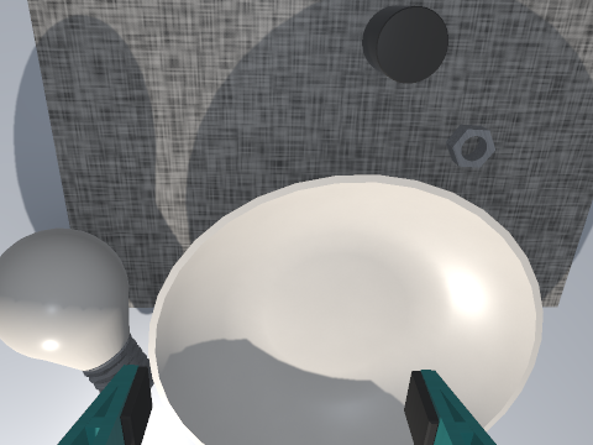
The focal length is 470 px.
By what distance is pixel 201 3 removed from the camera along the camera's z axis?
0.176m

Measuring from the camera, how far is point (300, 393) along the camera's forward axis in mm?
255

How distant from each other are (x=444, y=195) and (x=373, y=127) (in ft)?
0.145

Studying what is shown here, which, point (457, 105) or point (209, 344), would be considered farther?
point (209, 344)

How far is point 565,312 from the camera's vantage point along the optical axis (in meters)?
0.250

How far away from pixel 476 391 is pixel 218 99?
187mm

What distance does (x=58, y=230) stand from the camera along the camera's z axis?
18.8 centimetres

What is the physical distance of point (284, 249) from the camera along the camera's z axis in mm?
219

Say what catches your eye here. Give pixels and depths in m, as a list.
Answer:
- nut [481, 150]: 0.204 m
- cylinder [405, 42]: 0.162 m
- bowl [342, 314]: 0.237 m
- bulb [64, 303]: 0.171 m

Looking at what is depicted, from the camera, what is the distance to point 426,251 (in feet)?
0.720

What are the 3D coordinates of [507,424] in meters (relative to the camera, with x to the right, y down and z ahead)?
(0.125, 0.120, 0.283)

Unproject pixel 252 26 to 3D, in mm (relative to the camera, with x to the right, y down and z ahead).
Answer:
(-17, -76, 181)

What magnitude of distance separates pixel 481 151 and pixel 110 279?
6.42 inches

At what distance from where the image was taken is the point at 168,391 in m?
0.213

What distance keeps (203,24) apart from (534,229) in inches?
6.90

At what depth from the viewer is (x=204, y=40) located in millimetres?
182
